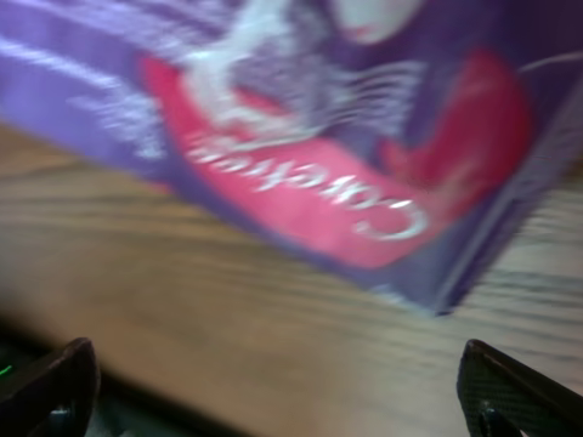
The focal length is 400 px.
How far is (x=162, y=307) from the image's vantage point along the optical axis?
22.6cm

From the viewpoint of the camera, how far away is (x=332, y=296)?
0.16 meters

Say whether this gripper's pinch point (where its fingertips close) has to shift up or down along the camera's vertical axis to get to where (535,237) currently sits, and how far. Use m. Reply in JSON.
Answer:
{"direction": "up", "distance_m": 0.029}

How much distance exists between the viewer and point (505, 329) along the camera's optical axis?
5.40 inches

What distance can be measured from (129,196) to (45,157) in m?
0.05

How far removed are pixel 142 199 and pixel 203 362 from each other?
11.6cm

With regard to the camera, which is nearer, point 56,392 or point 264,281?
point 56,392

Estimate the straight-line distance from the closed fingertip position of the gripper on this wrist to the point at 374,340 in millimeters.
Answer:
84

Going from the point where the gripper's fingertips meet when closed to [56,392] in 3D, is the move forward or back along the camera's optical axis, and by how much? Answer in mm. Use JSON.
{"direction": "back", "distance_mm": 19}

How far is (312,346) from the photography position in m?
0.19

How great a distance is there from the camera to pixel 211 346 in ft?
0.74

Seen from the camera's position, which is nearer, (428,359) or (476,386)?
(476,386)

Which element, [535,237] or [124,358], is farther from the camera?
[124,358]

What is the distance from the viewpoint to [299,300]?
0.568 ft

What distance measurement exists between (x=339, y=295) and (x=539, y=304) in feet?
0.23

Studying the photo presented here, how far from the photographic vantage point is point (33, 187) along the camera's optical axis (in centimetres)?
21.4

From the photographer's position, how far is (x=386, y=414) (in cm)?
19.2

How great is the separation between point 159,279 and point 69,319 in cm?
13.8

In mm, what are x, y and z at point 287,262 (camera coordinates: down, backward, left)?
(18, -163, 2)

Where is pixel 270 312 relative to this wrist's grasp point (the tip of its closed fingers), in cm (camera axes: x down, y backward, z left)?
(1.0, -9.1, 0.6)

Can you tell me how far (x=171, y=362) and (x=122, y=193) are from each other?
132 mm

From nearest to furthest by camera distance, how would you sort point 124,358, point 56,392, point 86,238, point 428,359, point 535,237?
point 56,392
point 535,237
point 428,359
point 86,238
point 124,358

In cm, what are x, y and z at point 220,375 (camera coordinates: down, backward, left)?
(9.7, -24.2, 4.4)

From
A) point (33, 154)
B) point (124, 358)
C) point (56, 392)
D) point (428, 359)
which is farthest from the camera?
point (124, 358)

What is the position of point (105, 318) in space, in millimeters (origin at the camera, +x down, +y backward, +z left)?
(69, -266, 129)

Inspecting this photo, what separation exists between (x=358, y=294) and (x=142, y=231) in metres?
0.11

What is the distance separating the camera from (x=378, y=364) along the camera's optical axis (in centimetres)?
17.4
